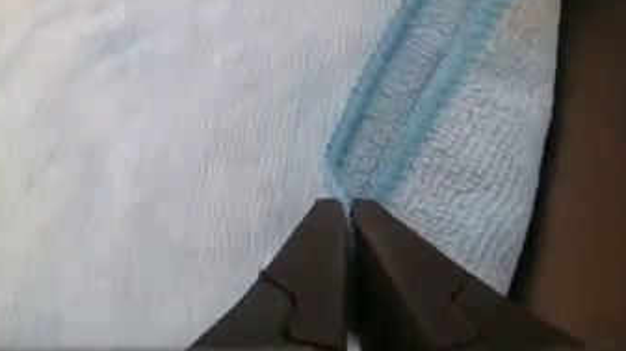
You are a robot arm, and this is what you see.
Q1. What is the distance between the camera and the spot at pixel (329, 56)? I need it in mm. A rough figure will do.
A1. 171 mm

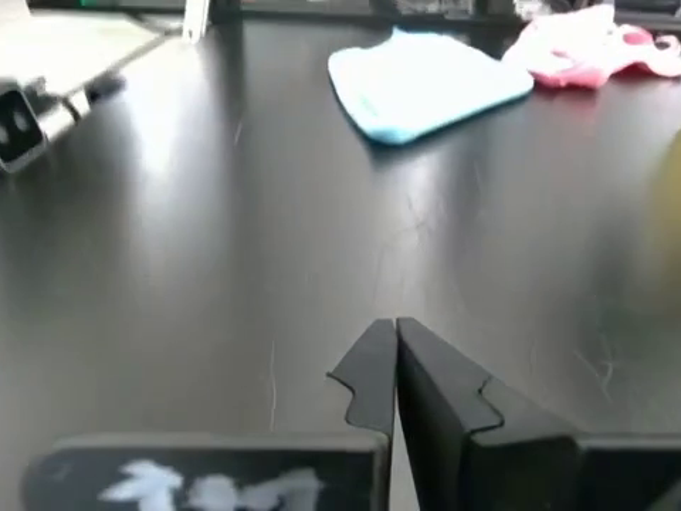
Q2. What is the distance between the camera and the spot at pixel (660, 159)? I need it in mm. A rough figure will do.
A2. 326 mm

